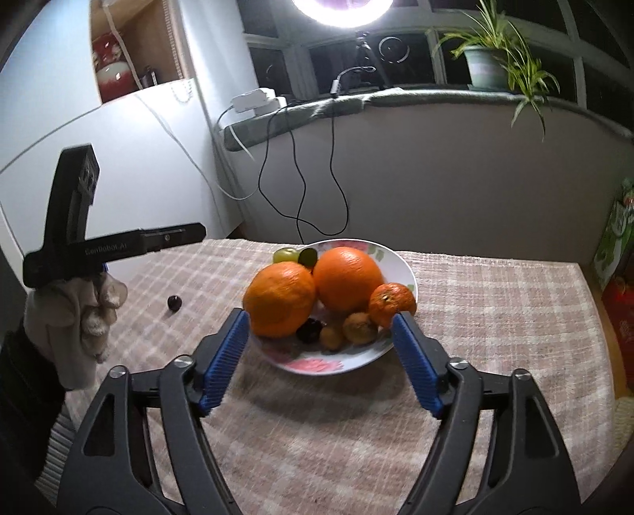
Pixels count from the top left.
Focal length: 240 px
- How much further from the lens than the mandarin near x=392, y=303 is the green grape near x=285, y=254? [m]
- 0.094 meters
- Guess how far the flowered bowl near x=317, y=367 is from the lens. [m]
- 0.181 meters
- how far away is the point at x=320, y=82 from the camera in this shot
[m]
- 1.118 meters
- Which is nearest the camera out of the point at x=292, y=160 and the dark little fruit near x=174, y=302?
- the dark little fruit near x=174, y=302
- Along the camera's depth axis, how much farther is the point at x=266, y=241 than the point at x=172, y=352? [m]
- 0.552 meters
- What is the true 3D distance from the green grape near x=285, y=254 to the flowered bowl near x=317, y=367? [m]
- 0.131 meters
- Need the closer of the point at x=460, y=315 and the point at x=201, y=365 to the camera.
- the point at x=201, y=365
- Roughly how far is the dark little fruit near x=174, y=302 from the mandarin near x=392, y=303 in the actual scene? [m]
- 0.305 meters
